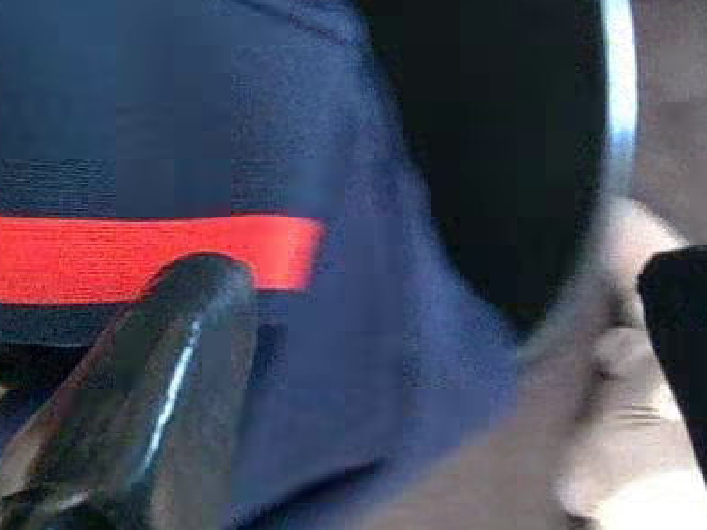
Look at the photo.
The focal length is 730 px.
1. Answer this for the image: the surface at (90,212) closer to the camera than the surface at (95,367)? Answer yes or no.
no
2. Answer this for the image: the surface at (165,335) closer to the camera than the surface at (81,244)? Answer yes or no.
yes
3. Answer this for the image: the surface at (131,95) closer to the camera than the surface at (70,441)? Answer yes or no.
no
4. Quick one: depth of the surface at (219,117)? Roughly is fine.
5 inches
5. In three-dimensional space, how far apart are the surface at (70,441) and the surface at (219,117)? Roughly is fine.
3 inches
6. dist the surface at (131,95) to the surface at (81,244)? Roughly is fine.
1 inch
